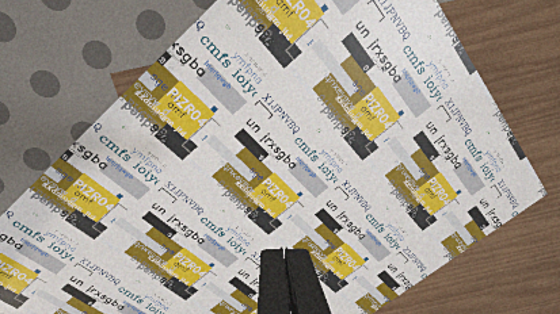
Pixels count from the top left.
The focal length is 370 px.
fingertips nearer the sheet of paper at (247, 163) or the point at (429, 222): the sheet of paper
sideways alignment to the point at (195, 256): left by 1.6 in
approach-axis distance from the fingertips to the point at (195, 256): 2.9 in
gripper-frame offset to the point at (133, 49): left by 2.4 in, up by 2.2 in and forward by 2.8 in
